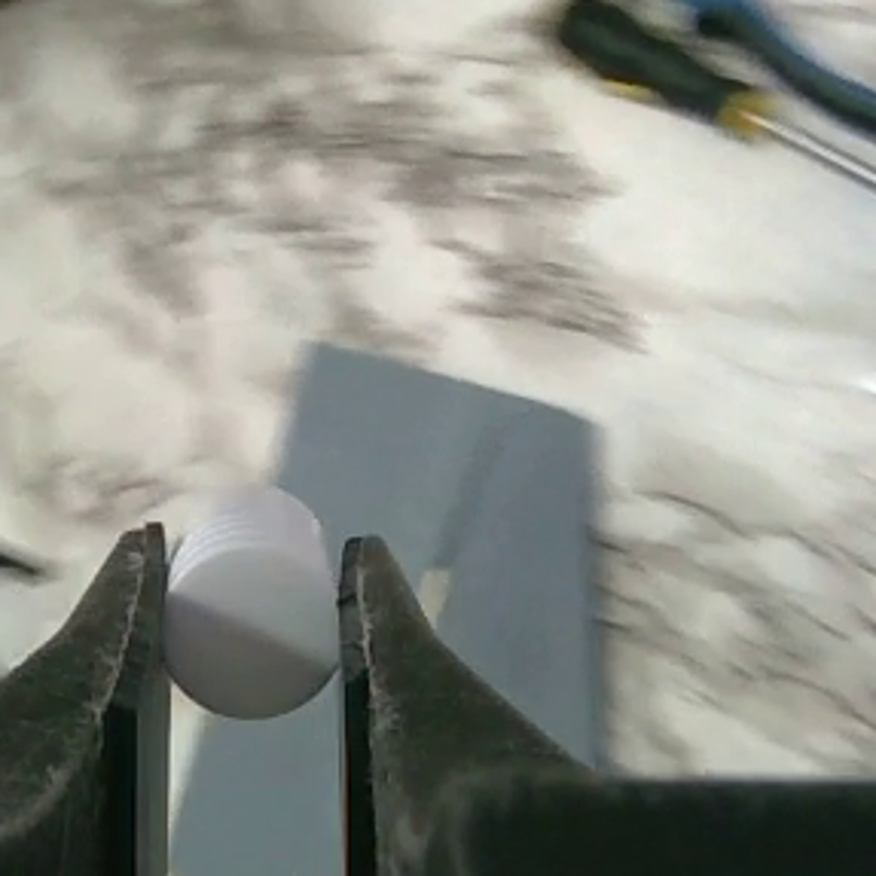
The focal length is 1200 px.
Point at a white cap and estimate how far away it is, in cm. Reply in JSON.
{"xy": [248, 596], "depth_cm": 12.9}
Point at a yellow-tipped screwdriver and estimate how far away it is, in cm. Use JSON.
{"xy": [602, 38], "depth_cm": 39.0}
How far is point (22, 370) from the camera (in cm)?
59.9
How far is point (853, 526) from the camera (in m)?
0.337
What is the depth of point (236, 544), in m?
0.131
